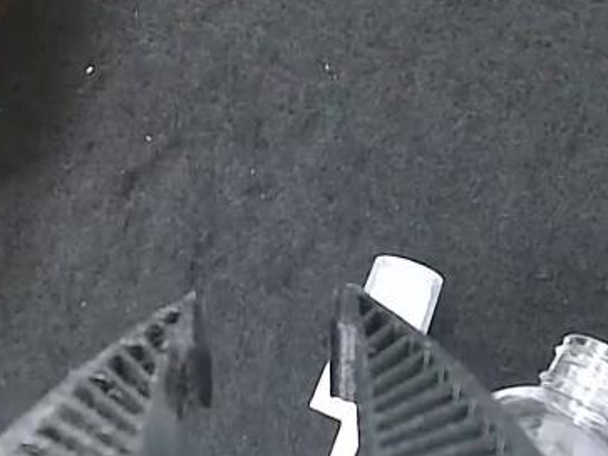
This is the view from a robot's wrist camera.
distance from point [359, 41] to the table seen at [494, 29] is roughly 4 cm
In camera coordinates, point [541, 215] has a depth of 21 cm.
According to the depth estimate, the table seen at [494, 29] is 22 cm from the camera.
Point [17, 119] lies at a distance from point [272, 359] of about 10 cm.
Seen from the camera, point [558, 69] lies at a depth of 22 cm.
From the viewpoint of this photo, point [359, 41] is 22 cm away.
